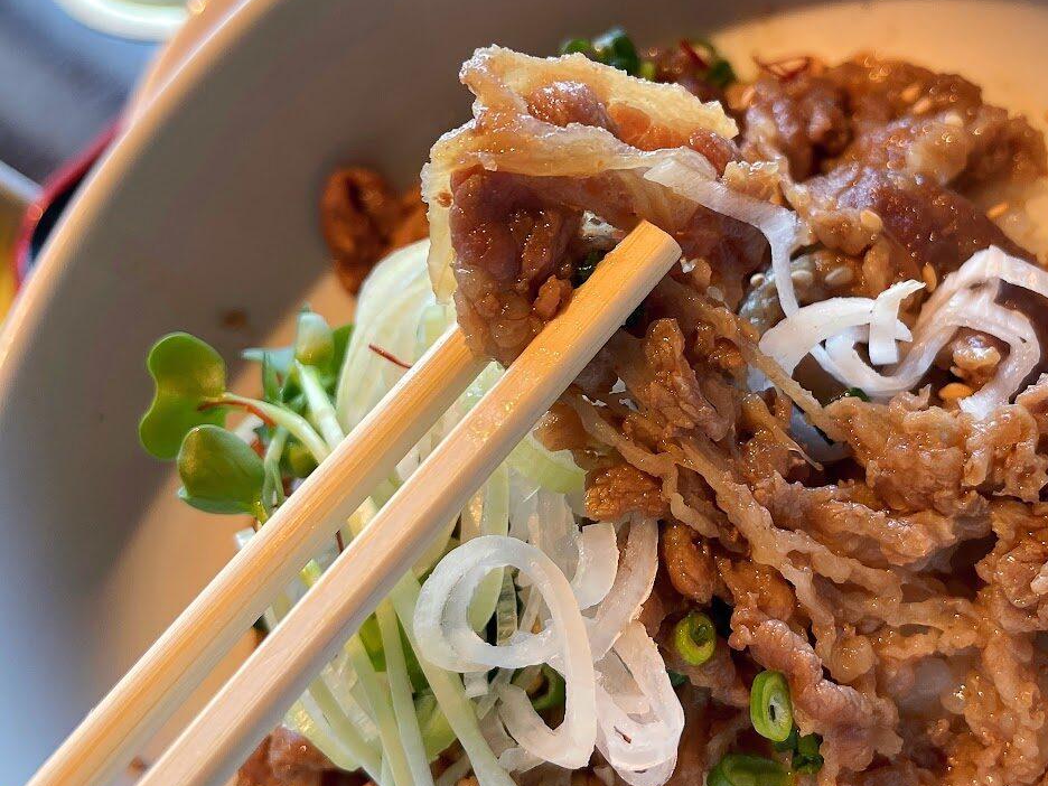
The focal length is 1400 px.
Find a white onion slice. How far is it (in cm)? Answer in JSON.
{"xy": [537, 648], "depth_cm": 13.5}
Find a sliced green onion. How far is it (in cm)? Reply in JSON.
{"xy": [608, 52], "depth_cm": 18.1}
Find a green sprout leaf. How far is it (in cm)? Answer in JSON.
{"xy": [181, 393], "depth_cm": 16.4}
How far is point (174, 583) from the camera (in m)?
0.179
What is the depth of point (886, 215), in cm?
15.1
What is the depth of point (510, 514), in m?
0.144
